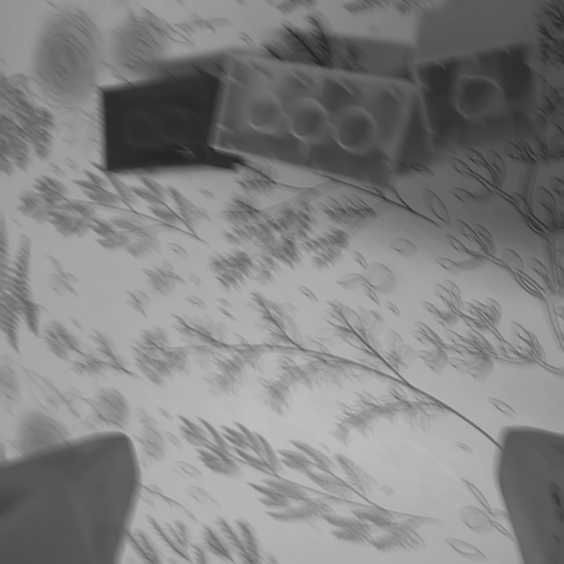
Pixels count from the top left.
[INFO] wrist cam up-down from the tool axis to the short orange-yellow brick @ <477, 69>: Up: 68 mm.
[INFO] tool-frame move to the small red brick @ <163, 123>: Left: 54 mm, then up: 49 mm, then forward: 107 mm.
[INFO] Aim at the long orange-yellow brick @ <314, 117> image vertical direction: Up.
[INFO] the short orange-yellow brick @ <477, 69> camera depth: 127 mm.
